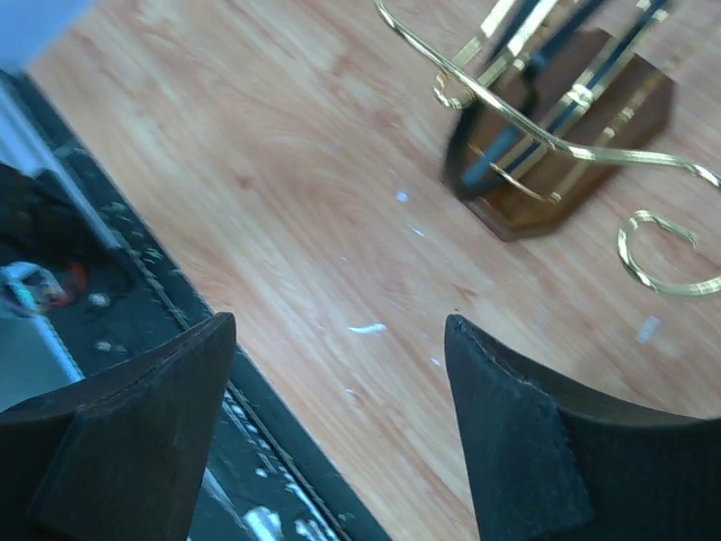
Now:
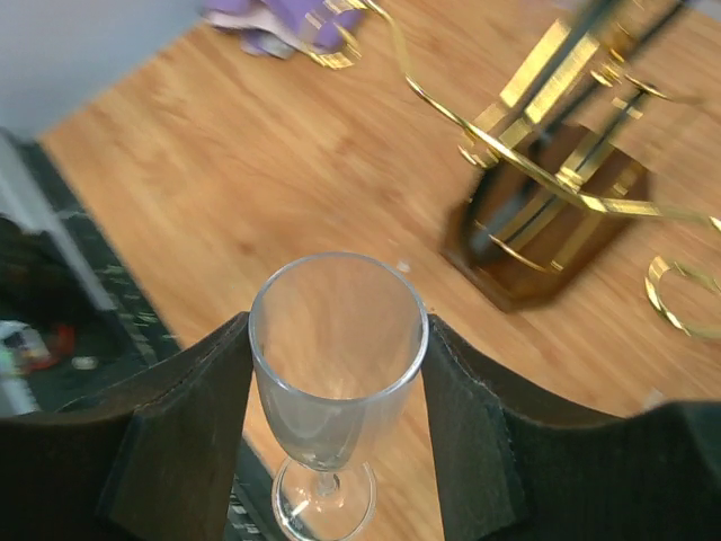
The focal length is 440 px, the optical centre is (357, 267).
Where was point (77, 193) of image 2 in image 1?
[72, 128]
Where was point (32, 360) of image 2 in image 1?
[51, 297]
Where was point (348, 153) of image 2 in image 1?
[345, 74]
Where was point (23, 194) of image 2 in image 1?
[19, 131]
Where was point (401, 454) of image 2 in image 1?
[399, 379]
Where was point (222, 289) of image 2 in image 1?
[223, 223]
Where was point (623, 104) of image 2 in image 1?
[648, 5]
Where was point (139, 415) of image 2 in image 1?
on the gripper
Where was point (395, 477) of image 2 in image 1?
[394, 399]
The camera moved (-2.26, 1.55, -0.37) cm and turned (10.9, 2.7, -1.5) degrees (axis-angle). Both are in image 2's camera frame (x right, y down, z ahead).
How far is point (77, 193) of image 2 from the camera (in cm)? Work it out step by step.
Match in image 1: (72, 128)
Lens distortion: small
Corrected for the turn = (72, 128) rotated by (-10.9, -2.7, 1.5) degrees = (57, 206)
Disparity in x = 57 - 77 = -20 px
Pixels from centre = 57 - 357 = -300 px
Depth = (focal length * move right - pixels from centre * move ahead) / disparity = (440 * (-2.26) - (-300) * (-0.37)) / (-20) = (-994.4 - 111) / (-20) = -1105.4 / (-20) = 55.3 cm
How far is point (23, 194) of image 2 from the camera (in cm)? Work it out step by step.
Match in image 1: (19, 131)
Lens distortion: small
Corrected for the turn = (19, 131) rotated by (-10.9, -2.7, 1.5) degrees = (3, 206)
Disparity in x = 3 - 23 = -20 px
Pixels from centre = 3 - 357 = -354 px
Depth = (focal length * move right - pixels from centre * move ahead) / disparity = (440 * (-2.26) - (-354) * (-0.37)) / (-20) = (-994.4 - 130.98) / (-20) = -1125.38 / (-20) = 56.3 cm
